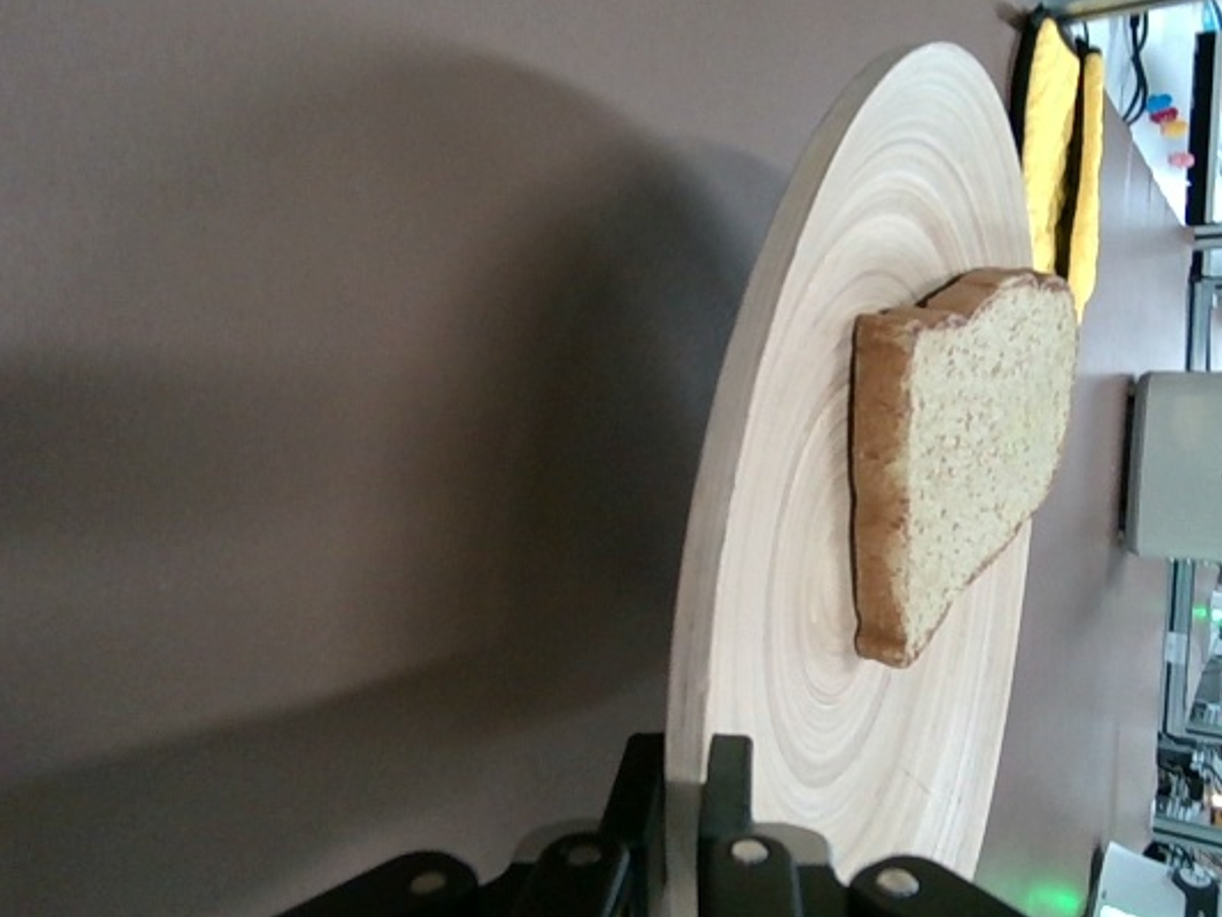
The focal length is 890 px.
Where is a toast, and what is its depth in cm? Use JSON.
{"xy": [965, 465], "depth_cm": 26.2}
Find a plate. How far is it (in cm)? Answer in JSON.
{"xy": [805, 617], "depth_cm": 22.6}
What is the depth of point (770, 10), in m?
0.345
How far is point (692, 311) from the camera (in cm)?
31.2
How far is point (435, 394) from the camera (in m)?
0.219
